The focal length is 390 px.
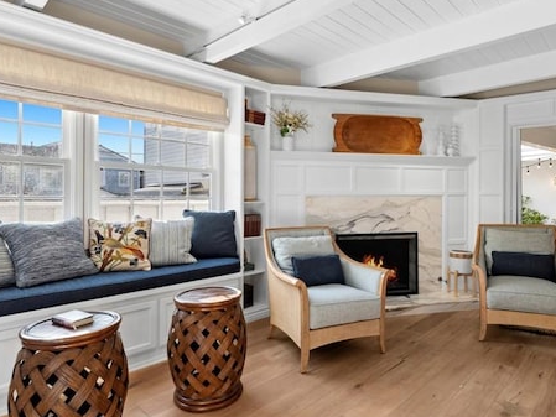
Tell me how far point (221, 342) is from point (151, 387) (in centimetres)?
65

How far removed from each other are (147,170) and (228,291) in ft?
5.09

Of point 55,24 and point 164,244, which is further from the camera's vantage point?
point 164,244

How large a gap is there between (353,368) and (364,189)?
2018mm

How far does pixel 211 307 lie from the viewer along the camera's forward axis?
7.30 ft

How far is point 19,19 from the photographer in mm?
2407

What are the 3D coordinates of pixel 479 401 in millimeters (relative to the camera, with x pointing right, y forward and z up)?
(1172, 2199, -1117)

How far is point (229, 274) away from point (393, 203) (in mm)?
2004

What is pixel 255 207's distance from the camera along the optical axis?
398 centimetres

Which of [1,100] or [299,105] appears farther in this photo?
[299,105]

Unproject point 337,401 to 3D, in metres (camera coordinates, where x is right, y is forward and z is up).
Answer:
(0.35, 2.26, -1.12)

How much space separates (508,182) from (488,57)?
144cm

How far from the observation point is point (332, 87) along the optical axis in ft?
13.7

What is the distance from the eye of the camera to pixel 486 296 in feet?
10.1

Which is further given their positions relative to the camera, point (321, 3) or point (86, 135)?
point (86, 135)

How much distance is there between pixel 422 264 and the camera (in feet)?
14.0

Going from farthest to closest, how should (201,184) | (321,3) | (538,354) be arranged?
(201,184)
(538,354)
(321,3)

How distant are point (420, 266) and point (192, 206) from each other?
101 inches

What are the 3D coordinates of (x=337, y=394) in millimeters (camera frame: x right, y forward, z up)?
(363, 2338, -1116)

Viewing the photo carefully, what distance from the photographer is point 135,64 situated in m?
3.13

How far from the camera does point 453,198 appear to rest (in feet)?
14.4

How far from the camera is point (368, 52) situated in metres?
3.55

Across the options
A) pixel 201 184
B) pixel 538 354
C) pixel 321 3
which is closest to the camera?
pixel 321 3
